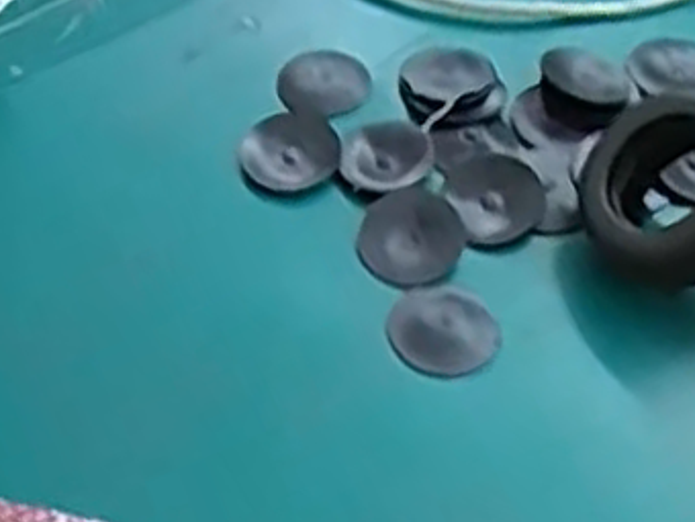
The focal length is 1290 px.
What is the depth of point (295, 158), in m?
0.37
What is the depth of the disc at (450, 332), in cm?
33.9
